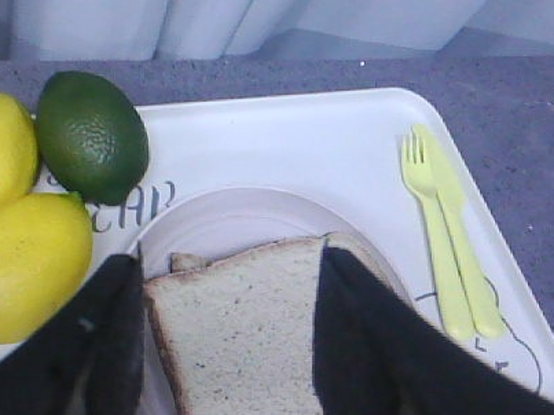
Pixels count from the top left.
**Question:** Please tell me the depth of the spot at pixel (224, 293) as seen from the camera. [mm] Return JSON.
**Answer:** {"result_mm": 380}

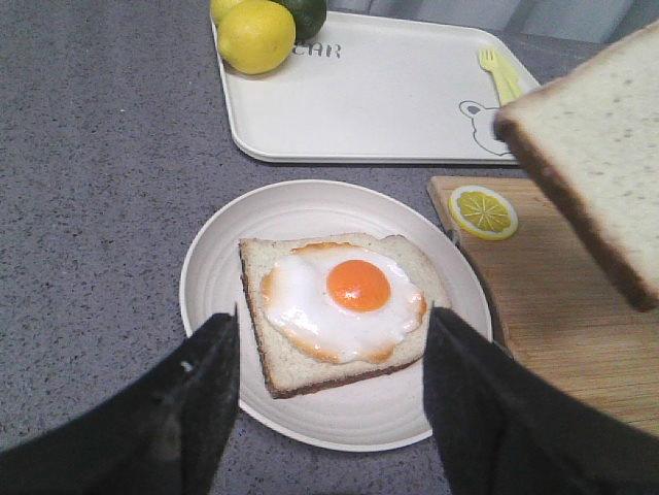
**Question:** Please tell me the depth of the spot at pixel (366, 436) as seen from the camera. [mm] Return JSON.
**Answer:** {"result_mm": 279}

